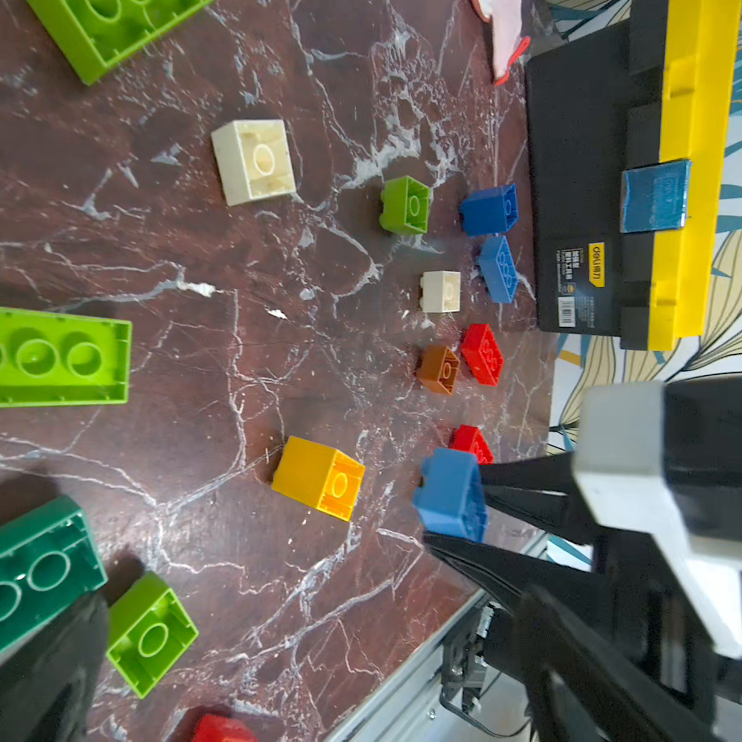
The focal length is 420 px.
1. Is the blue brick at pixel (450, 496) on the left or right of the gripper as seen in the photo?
right
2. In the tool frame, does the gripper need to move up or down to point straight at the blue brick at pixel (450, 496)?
down
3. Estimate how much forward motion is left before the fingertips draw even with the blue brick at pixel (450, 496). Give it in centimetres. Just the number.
8.1
